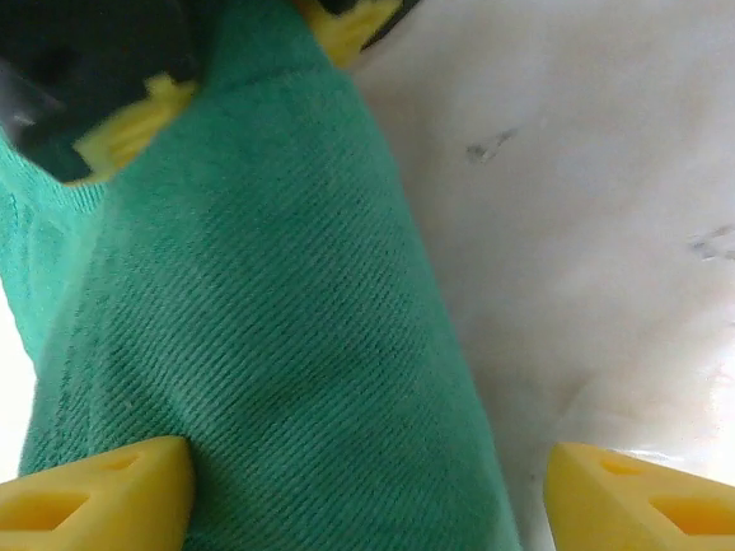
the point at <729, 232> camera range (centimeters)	10
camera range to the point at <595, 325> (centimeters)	12
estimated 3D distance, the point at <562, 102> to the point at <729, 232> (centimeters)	4
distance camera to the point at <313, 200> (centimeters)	9
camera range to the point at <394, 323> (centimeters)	9
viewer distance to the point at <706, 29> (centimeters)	10
